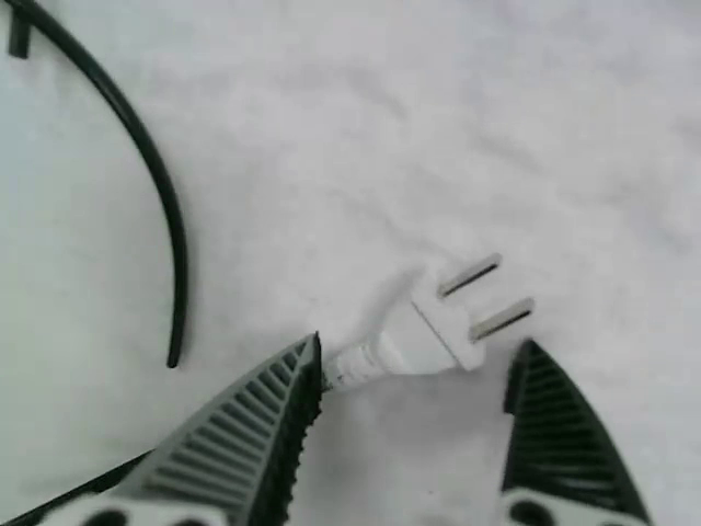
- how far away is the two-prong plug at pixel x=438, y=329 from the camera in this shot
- 12.2 cm
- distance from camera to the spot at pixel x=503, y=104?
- 11.0 cm
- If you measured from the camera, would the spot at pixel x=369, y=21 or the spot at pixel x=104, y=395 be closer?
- The spot at pixel x=369, y=21
